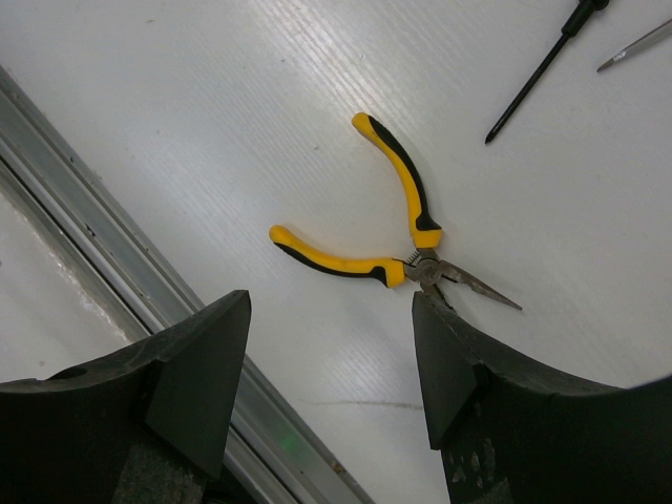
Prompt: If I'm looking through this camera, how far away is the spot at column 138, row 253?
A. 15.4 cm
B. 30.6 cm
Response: B.

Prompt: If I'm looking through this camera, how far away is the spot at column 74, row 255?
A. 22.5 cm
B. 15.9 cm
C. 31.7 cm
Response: C.

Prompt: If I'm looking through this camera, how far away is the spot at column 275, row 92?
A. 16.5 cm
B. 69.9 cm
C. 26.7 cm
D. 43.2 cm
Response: C.

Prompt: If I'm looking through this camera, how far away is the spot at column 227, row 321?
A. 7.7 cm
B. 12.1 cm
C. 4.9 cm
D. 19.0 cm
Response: B.

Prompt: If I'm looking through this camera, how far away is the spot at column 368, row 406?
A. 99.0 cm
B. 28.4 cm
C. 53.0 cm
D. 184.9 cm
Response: B.

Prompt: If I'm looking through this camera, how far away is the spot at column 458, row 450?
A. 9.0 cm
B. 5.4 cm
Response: A.

